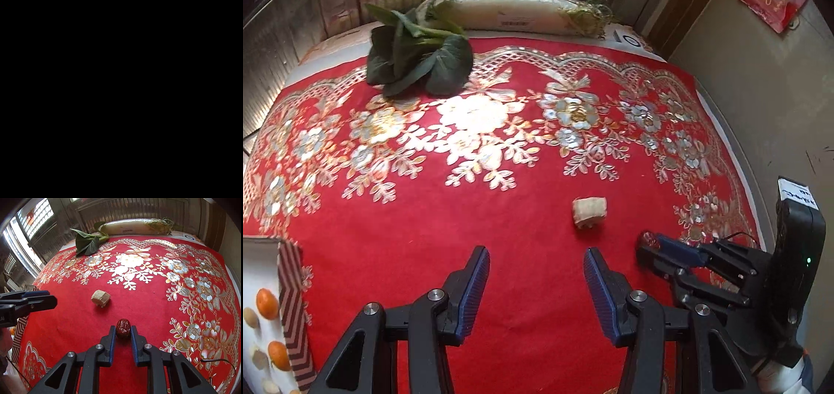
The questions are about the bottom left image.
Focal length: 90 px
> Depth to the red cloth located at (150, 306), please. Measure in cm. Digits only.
14.2
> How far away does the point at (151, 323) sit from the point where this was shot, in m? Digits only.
0.130
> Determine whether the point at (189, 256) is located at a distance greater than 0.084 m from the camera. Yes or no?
Yes.
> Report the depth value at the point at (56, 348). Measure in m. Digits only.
0.137
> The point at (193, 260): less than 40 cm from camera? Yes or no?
Yes.
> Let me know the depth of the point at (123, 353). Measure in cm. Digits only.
11.7
